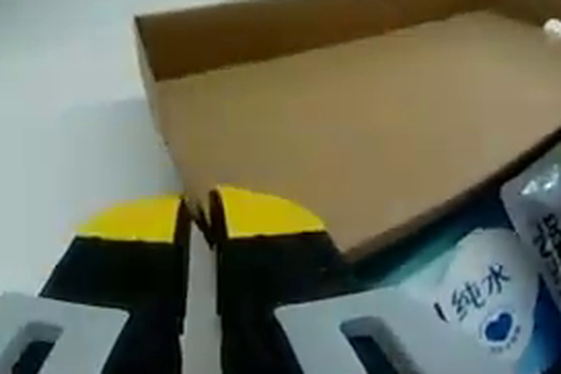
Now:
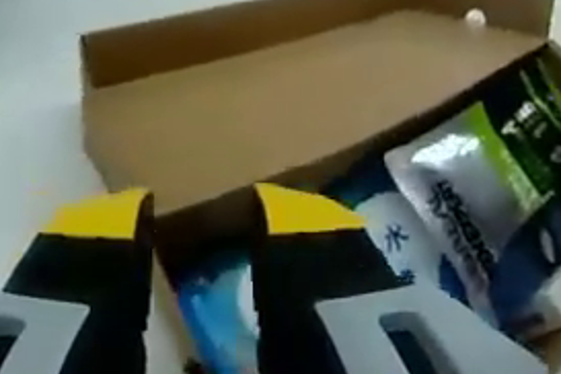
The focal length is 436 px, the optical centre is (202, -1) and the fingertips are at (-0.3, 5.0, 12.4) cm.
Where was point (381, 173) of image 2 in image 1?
[495, 209]
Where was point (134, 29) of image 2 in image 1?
[196, 13]
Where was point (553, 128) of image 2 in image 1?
out of view
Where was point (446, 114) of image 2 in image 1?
[550, 143]
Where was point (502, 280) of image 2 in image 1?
out of view
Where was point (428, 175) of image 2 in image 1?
[536, 210]
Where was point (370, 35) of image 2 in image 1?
[448, 37]
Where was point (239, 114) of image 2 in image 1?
[315, 114]
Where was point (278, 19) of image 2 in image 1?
[350, 11]
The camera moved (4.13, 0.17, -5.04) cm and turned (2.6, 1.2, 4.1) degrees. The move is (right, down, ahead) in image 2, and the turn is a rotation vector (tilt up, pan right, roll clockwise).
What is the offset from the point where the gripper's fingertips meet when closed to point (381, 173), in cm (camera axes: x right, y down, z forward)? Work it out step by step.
In image 1: (495, 209)
Lens distortion: too large to triangulate
Depth by eye ≈ 20.7 cm
Right of the camera ≈ 9.6 cm
Down from the camera ≈ 9.4 cm
From the fingertips = (right, down, depth) - fingertips = (9.6, 9.4, 20.7) - (-0.3, 5.0, 12.4) = (9.9, 4.4, 8.3) cm
Between the fingers? no
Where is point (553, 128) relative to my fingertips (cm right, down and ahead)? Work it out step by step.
In image 1: out of view, so can't triangulate
Depth by eye ≈ 19.9 cm
Right of the camera ≈ 22.2 cm
Down from the camera ≈ 8.2 cm
From the fingertips = (right, down, depth) - fingertips = (22.2, 8.2, 19.9) - (-0.3, 5.0, 12.4) = (22.5, 3.2, 7.5) cm
Between the fingers? no
